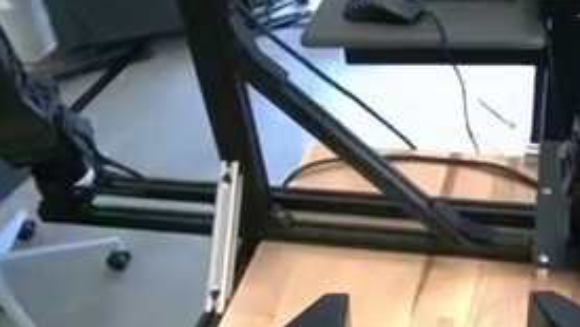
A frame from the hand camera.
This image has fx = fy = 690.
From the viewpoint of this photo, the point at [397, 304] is 0.67 m away.
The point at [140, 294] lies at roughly 2.00 m from the camera.
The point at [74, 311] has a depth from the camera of 1.99 m.
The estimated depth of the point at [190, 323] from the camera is 0.71 m.
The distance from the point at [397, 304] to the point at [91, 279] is 1.59 m.
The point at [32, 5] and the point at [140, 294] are 1.82 m apart.
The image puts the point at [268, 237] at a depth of 0.79 m.
